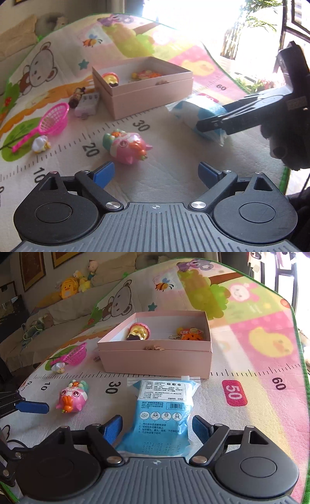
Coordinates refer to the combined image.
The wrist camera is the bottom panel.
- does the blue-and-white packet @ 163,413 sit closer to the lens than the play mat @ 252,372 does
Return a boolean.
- true
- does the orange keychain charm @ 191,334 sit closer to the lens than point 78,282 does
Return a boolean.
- true
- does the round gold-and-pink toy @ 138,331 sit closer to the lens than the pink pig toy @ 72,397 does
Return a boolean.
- false
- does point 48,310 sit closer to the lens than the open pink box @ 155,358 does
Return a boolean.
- false
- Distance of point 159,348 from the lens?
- around 215 millimeters
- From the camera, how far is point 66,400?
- around 185 millimeters
